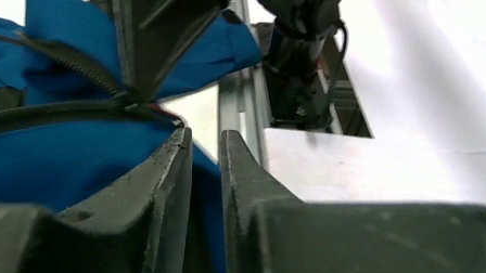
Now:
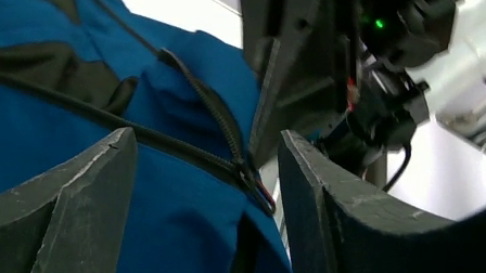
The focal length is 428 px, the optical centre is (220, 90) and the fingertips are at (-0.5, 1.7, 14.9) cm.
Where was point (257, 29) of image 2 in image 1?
out of view
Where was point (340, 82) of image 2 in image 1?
out of view
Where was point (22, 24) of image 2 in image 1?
out of view
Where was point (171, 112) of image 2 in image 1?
[49, 88]
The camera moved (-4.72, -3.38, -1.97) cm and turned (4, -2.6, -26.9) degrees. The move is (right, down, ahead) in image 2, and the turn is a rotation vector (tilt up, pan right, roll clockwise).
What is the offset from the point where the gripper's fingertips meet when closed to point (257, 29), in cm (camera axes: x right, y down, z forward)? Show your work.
Match in image 1: out of view, so can't triangulate
Depth ≈ 24.3 cm
Right of the camera = (x - centre x) · depth / focal length = (257 - 220) · 24.3 / 428 = 2.1 cm
Down from the camera = (y - centre y) · depth / focal length = (29 - 90) · 24.3 / 428 = -3.5 cm
Offset = (right, down, depth) - fingertips = (2.1, -3.5, 24.3) - (-0.5, 1.7, 14.9) = (2.6, -5.2, 9.4) cm
Between the fingers? no
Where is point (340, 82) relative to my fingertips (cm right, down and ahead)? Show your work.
Match in image 1: out of view, so can't triangulate
Depth ≈ 25.9 cm
Right of the camera = (x - centre x) · depth / focal length = (340 - 220) · 25.9 / 428 = 7.3 cm
Down from the camera = (y - centre y) · depth / focal length = (82 - 90) · 25.9 / 428 = -0.5 cm
Offset = (right, down, depth) - fingertips = (7.3, -0.5, 25.9) - (-0.5, 1.7, 14.9) = (7.8, -2.2, 11.0) cm
Between the fingers? no
